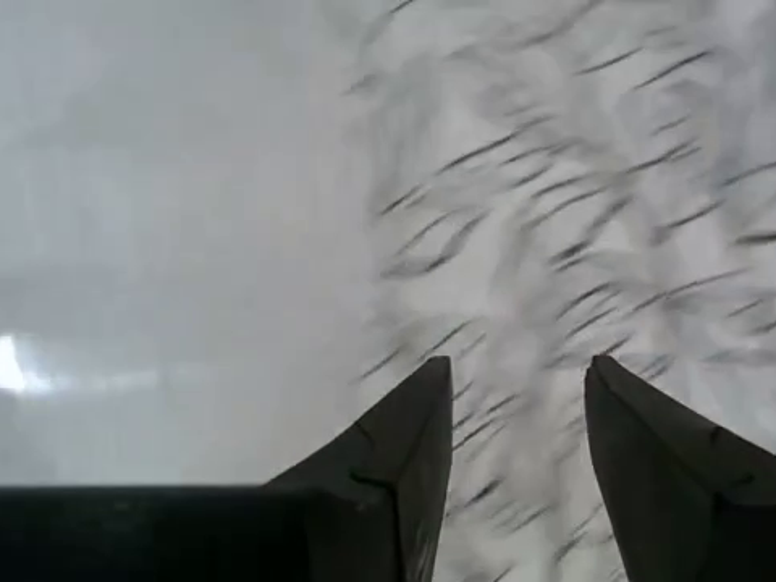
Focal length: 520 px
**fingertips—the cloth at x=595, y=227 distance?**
The gap is 11.8 cm.

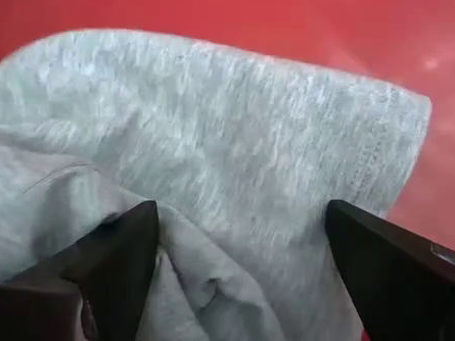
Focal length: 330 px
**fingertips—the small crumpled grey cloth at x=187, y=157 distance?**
The gap is 2.9 cm.

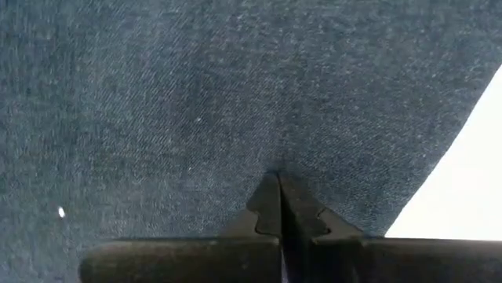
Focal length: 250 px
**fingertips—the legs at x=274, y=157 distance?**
The gap is 1.2 cm.

